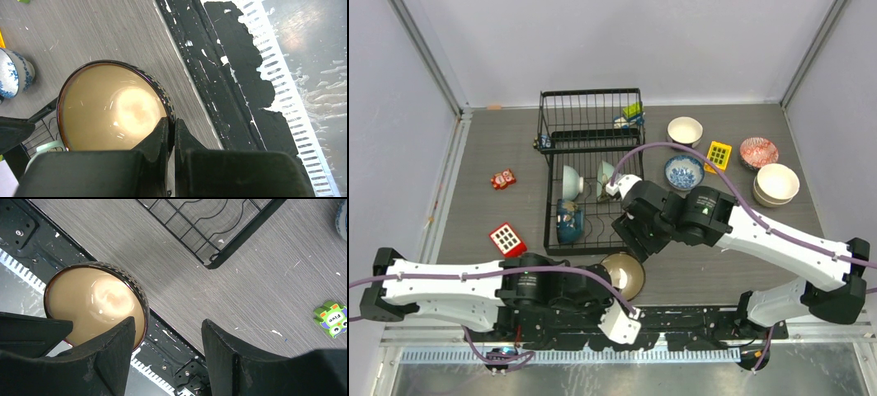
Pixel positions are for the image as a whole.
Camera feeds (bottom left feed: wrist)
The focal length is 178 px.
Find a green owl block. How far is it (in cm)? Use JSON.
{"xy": [333, 318], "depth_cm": 34.7}
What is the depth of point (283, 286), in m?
0.349
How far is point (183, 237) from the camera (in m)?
0.326
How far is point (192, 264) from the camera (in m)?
0.341
